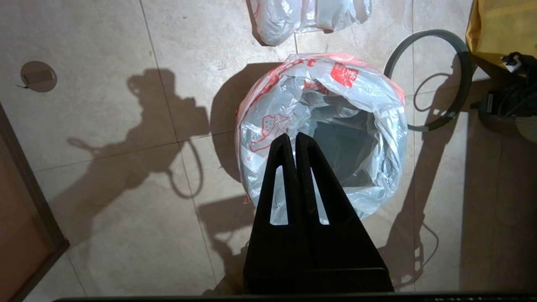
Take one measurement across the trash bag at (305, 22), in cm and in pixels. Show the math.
Real span ~ 21.3 cm
Endpoints: (255, 22), (362, 22)
Span in pixels = 362 - 255 = 107 px
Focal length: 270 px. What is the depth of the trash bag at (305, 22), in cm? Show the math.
Depth = focal length * real span / span in pixels = 270 * 21.3 / 107 = 53.7 cm
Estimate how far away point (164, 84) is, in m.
0.602
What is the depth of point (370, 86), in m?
0.362
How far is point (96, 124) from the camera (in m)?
0.598
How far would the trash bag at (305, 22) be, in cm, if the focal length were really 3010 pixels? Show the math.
Depth = focal length * real span / span in pixels = 3010 * 21.3 / 107 = 599.2 cm
